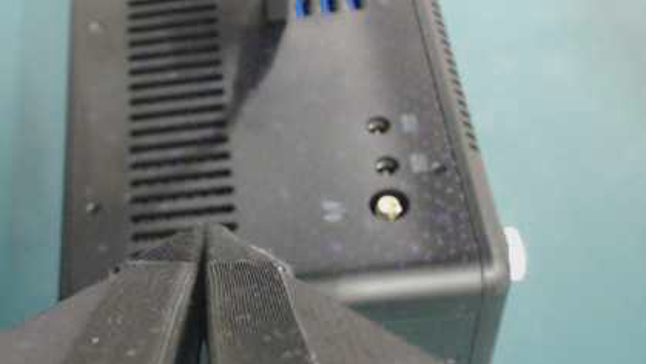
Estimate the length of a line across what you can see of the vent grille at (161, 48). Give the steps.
Actual size: about 2.9 cm
Edge pixels: (128, 51), (220, 45)
Size in pixels = sqrt((220 - 128)^2 + (51 - 45)^2) = 92 px
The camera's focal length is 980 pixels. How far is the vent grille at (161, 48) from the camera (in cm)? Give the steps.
Distance from the camera = focal length * actual size / size in pixels = 980 * 2.9 / 92 = 30.9 cm
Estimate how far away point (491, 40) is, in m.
0.574
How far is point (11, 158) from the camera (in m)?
0.544
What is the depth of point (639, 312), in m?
0.457
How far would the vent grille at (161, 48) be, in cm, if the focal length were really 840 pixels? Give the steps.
Distance from the camera = focal length * actual size / size in pixels = 840 * 2.9 / 92 = 26.5 cm
